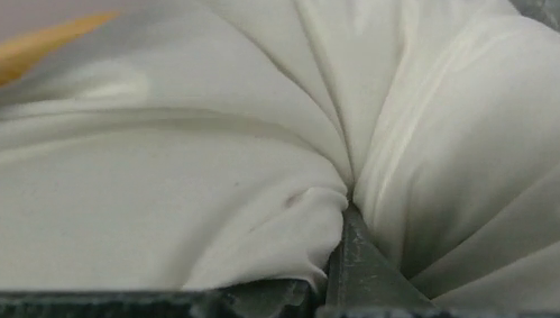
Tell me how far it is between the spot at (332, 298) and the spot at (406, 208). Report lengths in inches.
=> approximately 1.8 in
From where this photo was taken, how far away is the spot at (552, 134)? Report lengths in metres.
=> approximately 0.104 m
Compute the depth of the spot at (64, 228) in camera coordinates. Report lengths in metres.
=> approximately 0.115 m
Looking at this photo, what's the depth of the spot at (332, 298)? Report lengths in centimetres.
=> approximately 7.7 cm
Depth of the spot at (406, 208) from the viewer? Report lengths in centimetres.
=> approximately 11.5 cm
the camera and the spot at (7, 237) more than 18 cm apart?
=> nope
